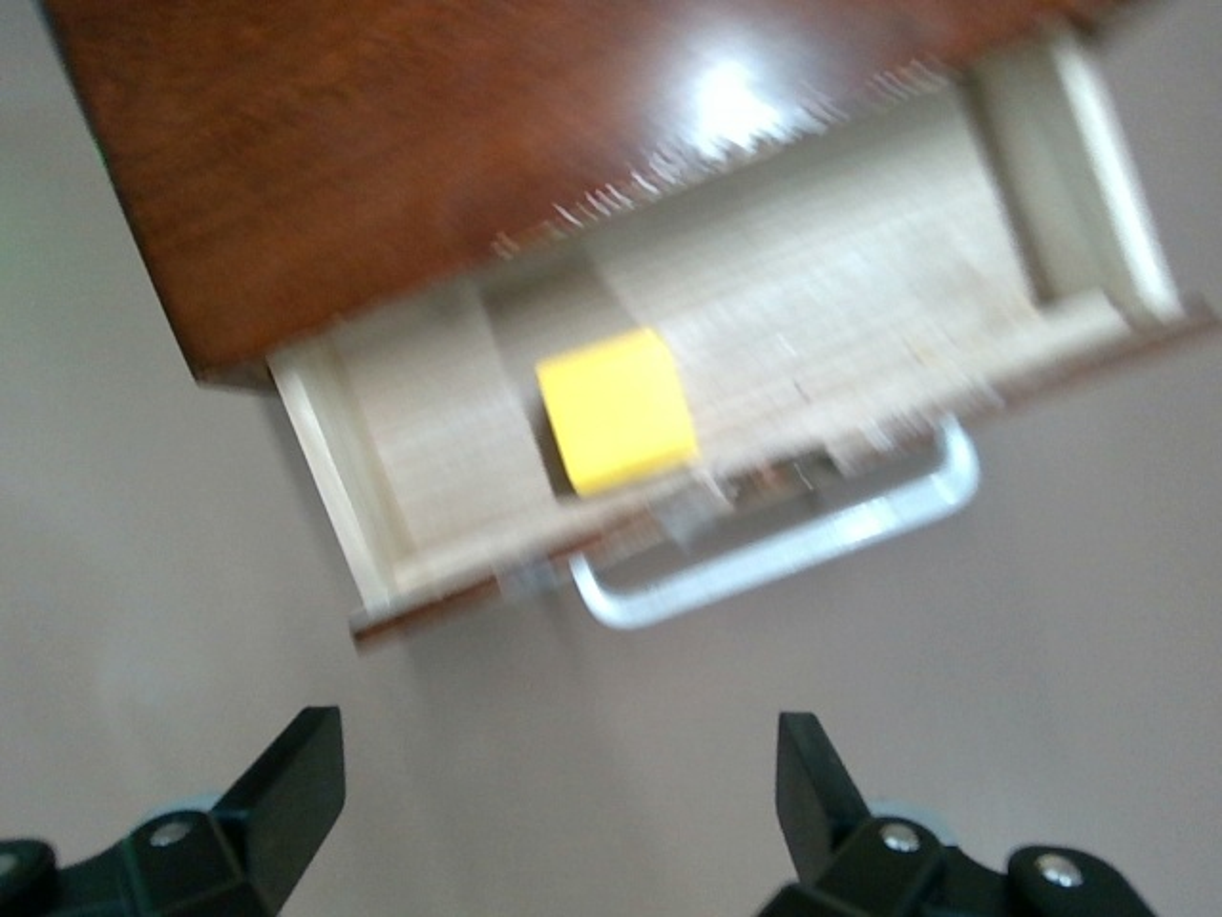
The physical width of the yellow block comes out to 5.1 cm.
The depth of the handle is 29.6 cm.
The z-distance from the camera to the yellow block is 28.3 cm.
